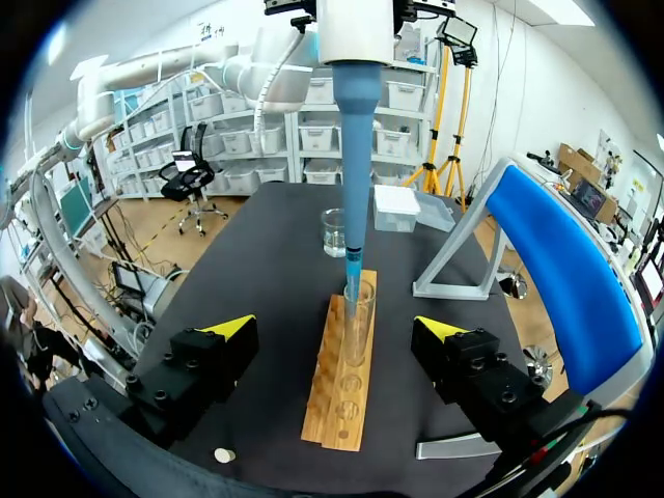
Q1. What distance separates the rack near (337, 385) from the camera?
A1. Estimated at 0.188 metres.

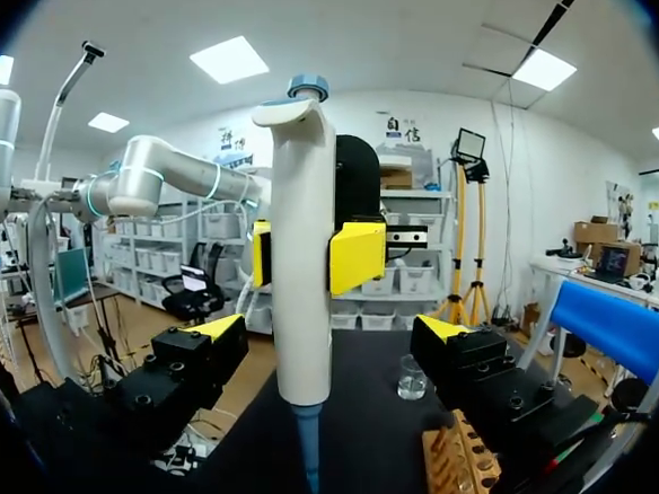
Q2. What distance separates the spot at pixel (455, 290) from the camera?
A2. Estimated at 1.671 metres.

